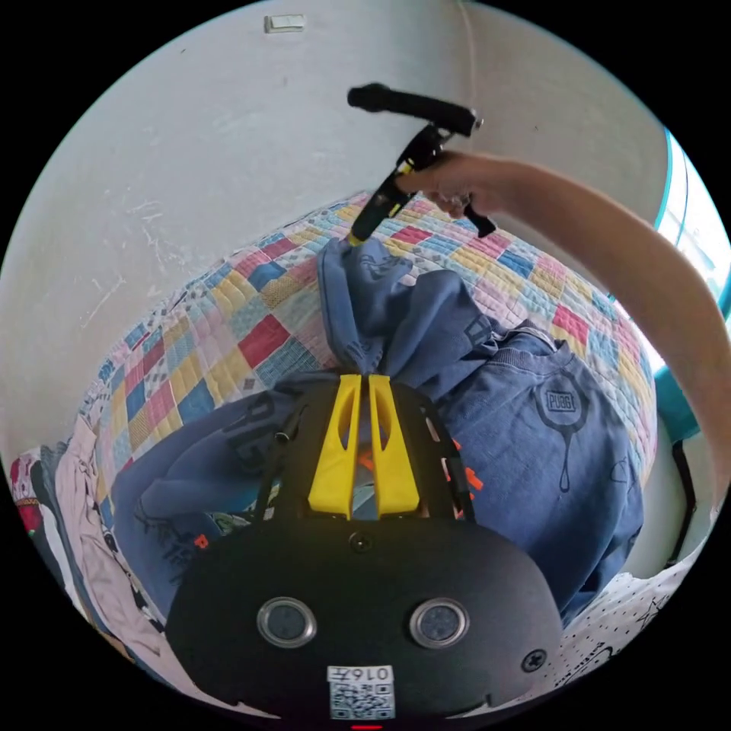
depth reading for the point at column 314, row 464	3 inches.
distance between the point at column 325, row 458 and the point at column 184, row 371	13 inches.
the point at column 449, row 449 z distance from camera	3 inches.
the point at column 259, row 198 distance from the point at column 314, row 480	22 inches.
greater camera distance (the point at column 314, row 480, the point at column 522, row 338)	The point at column 522, row 338.
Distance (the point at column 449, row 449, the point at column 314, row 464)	2 inches.
